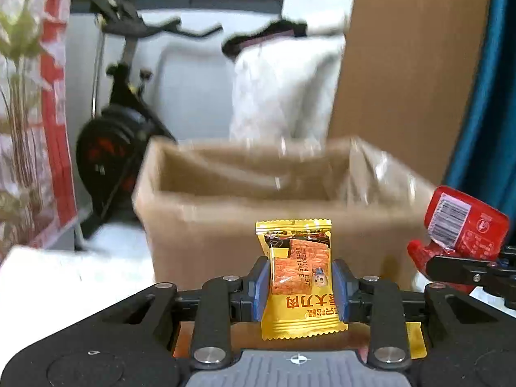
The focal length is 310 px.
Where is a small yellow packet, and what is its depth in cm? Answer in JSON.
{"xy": [297, 313], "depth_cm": 12.8}
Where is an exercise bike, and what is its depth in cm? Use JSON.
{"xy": [111, 143], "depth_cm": 105.7}
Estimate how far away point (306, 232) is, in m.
0.14
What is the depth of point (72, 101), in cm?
109.7
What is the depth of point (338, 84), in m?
0.63
